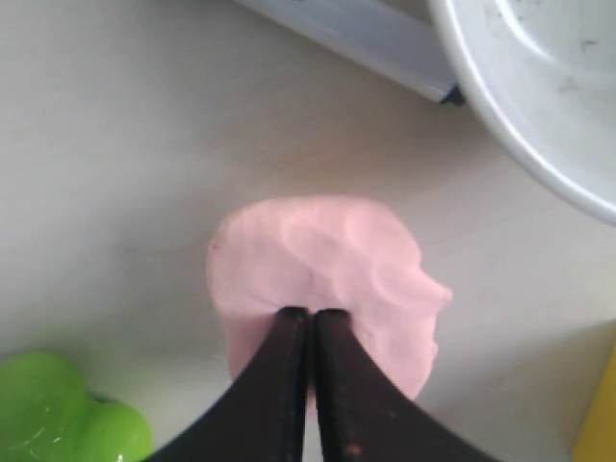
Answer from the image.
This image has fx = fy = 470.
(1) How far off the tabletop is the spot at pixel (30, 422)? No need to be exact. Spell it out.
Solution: Two centimetres
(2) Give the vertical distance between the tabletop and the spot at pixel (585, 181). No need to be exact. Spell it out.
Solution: Five centimetres
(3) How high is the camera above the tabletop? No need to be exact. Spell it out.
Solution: Fourteen centimetres
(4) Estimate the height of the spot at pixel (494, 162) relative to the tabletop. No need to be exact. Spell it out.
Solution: Zero centimetres
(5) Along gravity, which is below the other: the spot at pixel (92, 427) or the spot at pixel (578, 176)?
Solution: The spot at pixel (92, 427)
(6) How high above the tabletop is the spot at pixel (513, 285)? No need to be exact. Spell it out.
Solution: Zero centimetres
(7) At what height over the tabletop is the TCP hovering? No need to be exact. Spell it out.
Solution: Three centimetres
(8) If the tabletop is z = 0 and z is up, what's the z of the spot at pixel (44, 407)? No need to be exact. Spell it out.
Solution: Two centimetres
